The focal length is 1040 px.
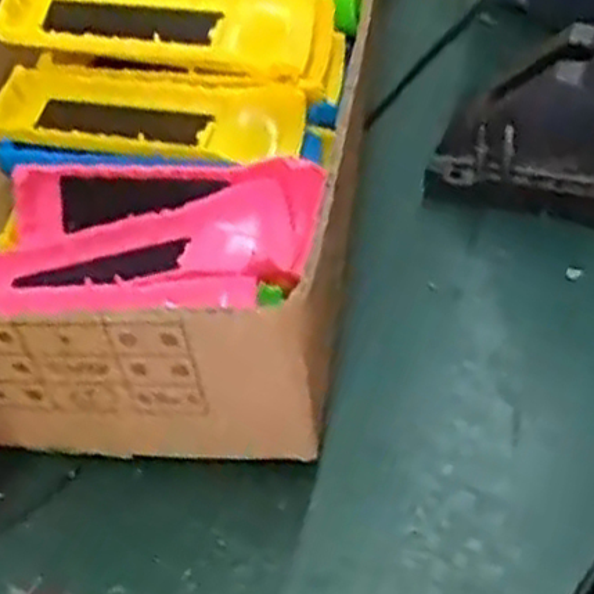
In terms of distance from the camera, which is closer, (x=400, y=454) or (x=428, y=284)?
(x=400, y=454)

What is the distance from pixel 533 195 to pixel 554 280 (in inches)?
1.90

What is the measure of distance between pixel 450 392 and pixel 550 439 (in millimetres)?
45

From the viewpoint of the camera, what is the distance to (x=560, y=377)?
0.45m

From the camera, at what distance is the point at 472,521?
0.40m

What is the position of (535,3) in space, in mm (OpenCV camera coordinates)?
(139, -172, 615)

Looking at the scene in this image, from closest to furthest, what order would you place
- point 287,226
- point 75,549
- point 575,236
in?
point 75,549 < point 287,226 < point 575,236

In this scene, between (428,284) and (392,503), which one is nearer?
(392,503)

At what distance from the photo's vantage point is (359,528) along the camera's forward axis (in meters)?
0.40

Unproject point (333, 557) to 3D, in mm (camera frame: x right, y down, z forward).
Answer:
(14, 99, 392)

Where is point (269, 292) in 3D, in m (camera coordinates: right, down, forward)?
(-0.011, -0.002, 0.417)

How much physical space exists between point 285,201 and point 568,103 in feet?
0.46

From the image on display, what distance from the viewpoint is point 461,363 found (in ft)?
1.49

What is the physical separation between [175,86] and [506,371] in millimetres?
214

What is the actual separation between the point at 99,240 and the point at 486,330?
18.0cm

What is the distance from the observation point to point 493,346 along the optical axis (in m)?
0.46

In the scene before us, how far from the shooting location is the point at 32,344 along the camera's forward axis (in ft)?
1.23

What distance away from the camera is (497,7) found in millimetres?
639

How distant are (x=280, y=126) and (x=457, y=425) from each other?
6.68 inches

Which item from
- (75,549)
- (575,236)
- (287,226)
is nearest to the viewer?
(75,549)

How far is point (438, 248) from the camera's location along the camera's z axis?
499 mm

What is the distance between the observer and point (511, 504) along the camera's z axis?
40.3 centimetres

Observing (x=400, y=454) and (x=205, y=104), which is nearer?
(x=400, y=454)
